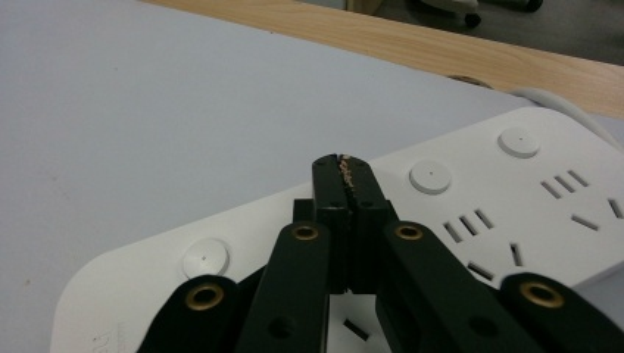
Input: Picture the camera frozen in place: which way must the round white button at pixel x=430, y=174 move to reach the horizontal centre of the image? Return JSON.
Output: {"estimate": "left"}
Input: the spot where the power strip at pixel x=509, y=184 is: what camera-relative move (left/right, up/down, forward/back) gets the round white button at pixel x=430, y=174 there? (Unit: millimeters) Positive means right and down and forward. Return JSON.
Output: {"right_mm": 28, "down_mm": 4, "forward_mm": -3}
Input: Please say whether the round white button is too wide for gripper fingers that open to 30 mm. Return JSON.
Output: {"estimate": false}
